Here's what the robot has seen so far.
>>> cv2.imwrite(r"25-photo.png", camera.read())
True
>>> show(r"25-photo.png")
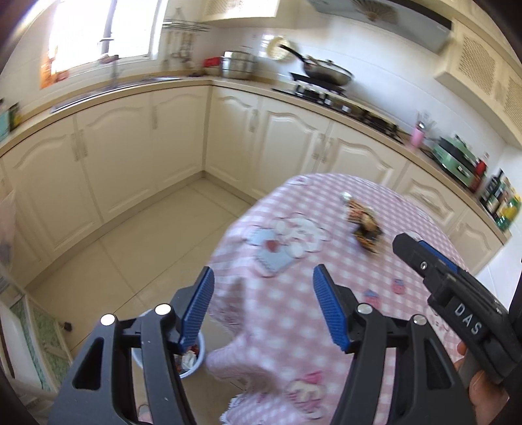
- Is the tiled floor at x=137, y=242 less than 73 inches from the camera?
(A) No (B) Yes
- B
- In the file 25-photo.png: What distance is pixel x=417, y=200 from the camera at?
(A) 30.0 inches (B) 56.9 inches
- A
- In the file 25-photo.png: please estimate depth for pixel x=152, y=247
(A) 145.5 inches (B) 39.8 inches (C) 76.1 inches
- B
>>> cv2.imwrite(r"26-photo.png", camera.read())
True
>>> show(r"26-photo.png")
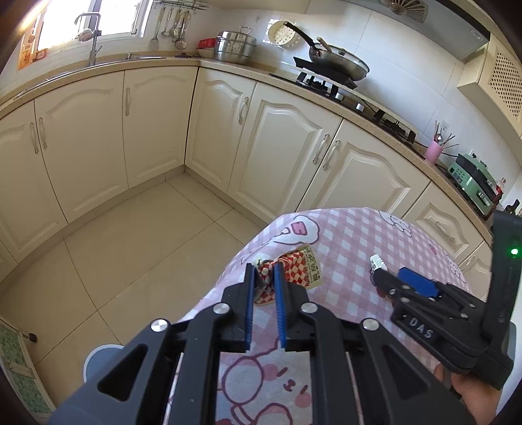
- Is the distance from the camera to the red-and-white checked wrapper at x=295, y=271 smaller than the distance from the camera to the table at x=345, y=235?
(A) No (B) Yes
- B
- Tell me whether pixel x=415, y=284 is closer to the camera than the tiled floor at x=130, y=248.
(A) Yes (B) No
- A
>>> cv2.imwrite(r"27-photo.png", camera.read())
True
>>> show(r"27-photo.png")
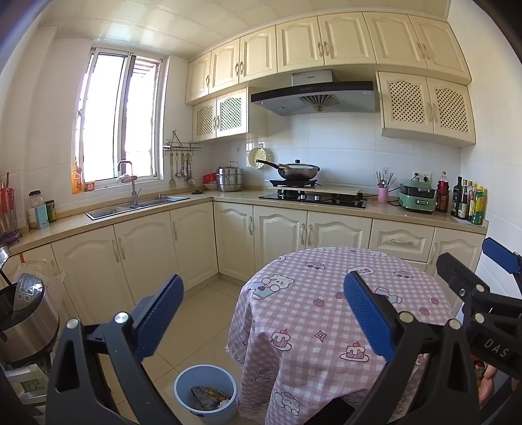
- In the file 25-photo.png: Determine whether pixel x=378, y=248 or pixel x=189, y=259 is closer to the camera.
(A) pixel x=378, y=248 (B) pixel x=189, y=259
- A
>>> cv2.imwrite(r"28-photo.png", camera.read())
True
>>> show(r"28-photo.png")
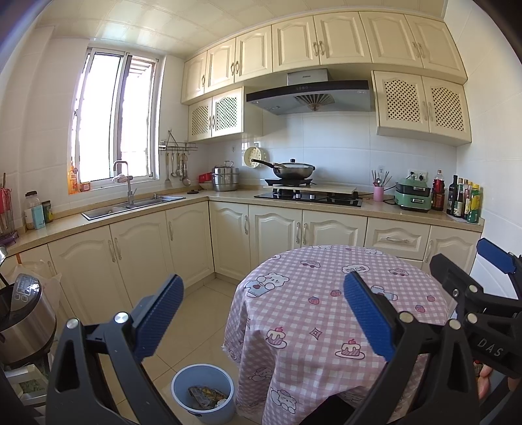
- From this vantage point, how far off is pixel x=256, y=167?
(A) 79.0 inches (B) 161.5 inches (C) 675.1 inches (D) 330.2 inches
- A
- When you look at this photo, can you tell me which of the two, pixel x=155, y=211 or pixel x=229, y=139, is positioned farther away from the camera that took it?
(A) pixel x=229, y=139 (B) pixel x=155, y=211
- A
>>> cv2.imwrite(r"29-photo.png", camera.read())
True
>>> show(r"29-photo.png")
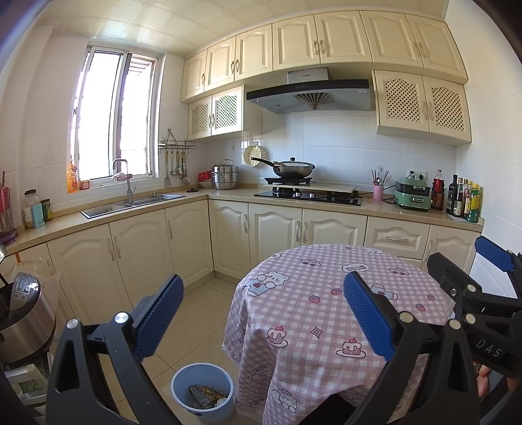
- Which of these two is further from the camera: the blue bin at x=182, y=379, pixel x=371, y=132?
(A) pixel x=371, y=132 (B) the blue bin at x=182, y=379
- A
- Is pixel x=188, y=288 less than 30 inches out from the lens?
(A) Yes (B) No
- B
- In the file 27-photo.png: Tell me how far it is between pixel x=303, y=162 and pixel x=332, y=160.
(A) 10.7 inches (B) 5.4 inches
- A
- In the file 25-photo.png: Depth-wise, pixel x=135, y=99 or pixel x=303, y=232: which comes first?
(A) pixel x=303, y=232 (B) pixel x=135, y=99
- A
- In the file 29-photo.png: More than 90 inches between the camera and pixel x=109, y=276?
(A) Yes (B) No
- B
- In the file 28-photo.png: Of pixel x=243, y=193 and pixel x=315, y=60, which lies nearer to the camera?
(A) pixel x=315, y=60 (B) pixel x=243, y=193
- A
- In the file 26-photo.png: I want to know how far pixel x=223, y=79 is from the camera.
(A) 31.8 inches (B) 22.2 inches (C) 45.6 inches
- A
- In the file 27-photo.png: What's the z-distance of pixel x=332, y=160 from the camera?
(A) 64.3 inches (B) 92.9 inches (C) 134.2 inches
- A
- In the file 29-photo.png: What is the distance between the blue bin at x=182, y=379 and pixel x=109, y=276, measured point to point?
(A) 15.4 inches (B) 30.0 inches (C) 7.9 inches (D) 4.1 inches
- B
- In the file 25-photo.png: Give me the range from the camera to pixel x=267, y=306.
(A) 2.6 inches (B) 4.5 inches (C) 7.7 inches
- C
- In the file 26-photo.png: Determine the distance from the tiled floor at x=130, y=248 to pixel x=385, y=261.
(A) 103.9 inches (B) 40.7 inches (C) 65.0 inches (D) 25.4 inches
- B
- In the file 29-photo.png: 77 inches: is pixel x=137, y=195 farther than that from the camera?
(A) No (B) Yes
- A
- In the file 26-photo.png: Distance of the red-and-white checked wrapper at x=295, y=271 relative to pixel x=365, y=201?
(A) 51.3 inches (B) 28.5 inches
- B
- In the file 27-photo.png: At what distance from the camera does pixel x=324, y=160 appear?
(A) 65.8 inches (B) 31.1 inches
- A
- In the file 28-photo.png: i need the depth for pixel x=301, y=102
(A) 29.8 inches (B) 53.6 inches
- B
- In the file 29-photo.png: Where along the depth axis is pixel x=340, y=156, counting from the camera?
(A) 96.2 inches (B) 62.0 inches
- B
